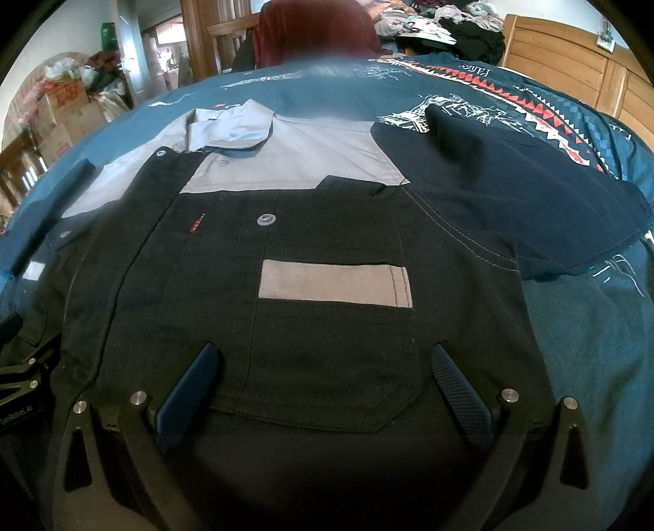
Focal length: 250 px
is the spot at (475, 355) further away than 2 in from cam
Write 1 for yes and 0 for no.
1
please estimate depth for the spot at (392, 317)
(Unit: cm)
10.6 cm.
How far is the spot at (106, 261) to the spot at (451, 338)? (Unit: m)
0.204 m.
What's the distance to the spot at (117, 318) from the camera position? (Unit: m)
0.101 m.
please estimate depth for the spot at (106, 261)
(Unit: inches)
4.8 in.
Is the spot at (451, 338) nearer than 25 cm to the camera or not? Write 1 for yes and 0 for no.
1
